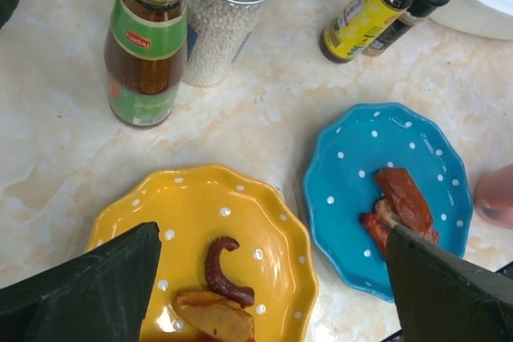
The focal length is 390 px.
How far left or right should I steer the arm to line up with the sauce bottle at pixel (145,43)?
6.6 centimetres left

Tell me the distance from the viewpoint to the sauce bottle at pixel (145,43).
20.9 centimetres

distance from fingertips to the blue plate at pixel (381,137)?
29.6 centimetres

Say the depth of the yellow plate at pixel (204,202).
33.9 centimetres

Estimate the left/right move needed to align the gripper with the yellow plate at pixel (204,202).
5.6 centimetres left

